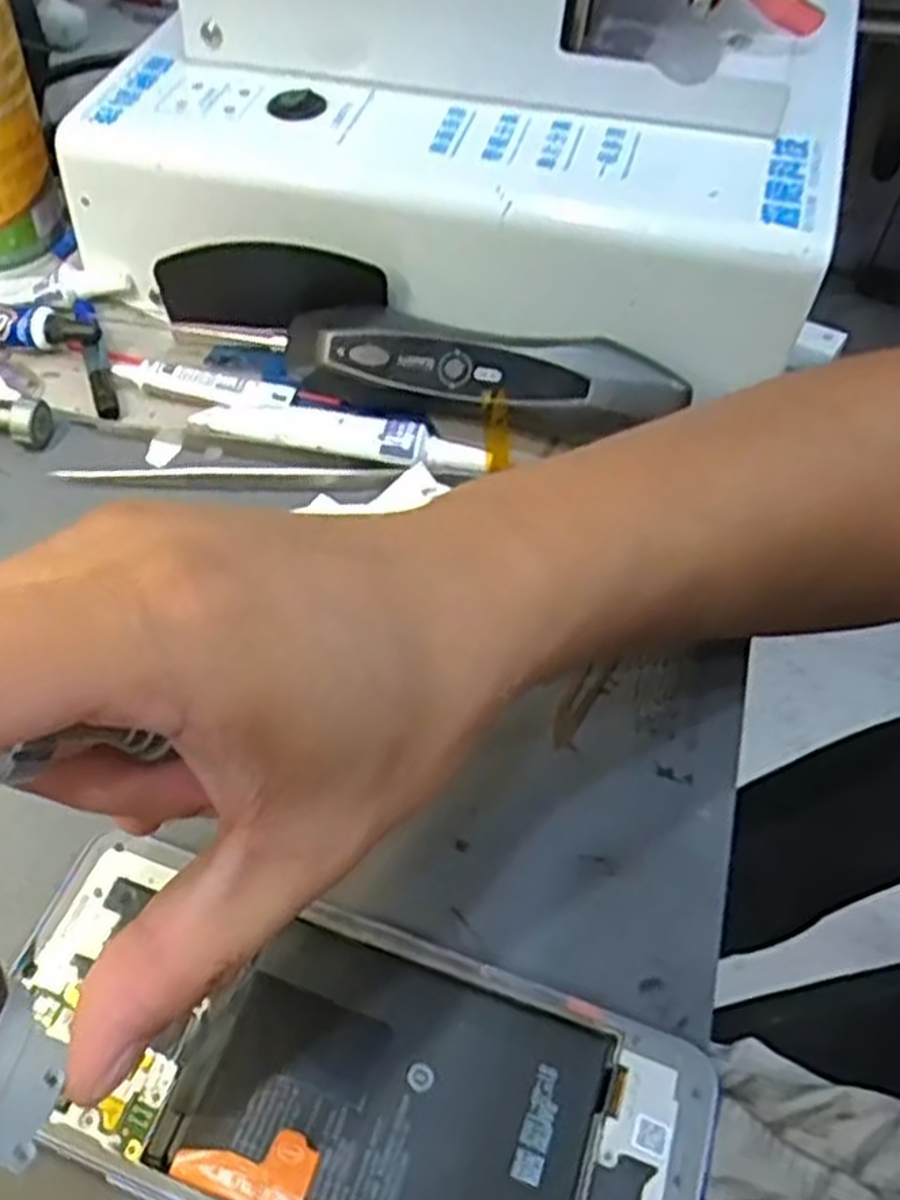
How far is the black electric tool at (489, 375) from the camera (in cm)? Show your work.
Edges: (286, 349), (688, 406)
Real span across the line of sight ≈ 14.6 cm
Apparent span = √((688 - 286)² + (406 - 349)²) = 406 px
Focal length ≈ 960 px
Depth = focal length · real span / apparent span = 960 · 14.6 / 406 = 34.5 cm
